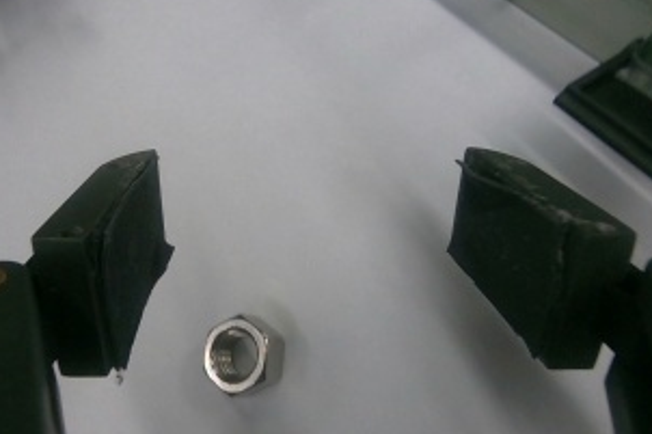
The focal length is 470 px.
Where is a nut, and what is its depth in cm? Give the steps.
Position in the image: (242, 350)
Opposite edges: (204, 355), (281, 355)
Span in pixels = 281 - 204 = 77 px
Physical span ≈ 2.2 cm
Distance = focal length × physical span / span in pixels = 470 × 2.2 / 77 = 13.4 cm
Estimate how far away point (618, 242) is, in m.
0.067
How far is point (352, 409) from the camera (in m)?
0.124
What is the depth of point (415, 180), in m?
0.139
